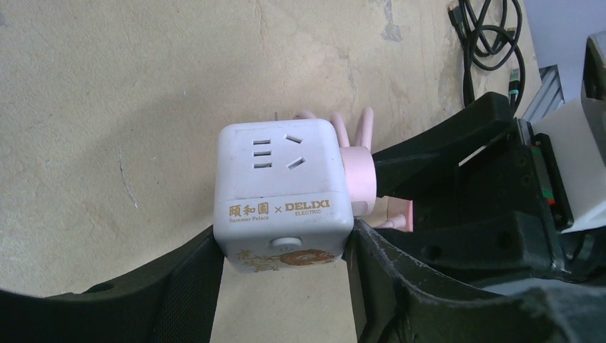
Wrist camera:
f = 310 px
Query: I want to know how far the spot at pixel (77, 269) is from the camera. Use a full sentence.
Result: The range from the camera to the spot at pixel (77, 269) is 16.7cm.
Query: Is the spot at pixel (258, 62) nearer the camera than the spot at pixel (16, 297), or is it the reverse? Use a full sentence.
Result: Of the spot at pixel (258, 62) and the spot at pixel (16, 297), the shallower in depth is the spot at pixel (16, 297).
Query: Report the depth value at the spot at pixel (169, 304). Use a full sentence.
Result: The z-distance from the camera to the spot at pixel (169, 304) is 7.3cm.
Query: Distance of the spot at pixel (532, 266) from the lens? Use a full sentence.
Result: The spot at pixel (532, 266) is at a depth of 11.8cm.
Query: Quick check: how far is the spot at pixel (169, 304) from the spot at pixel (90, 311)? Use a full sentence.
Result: The segment joining the spot at pixel (169, 304) and the spot at pixel (90, 311) has a length of 2.9cm.
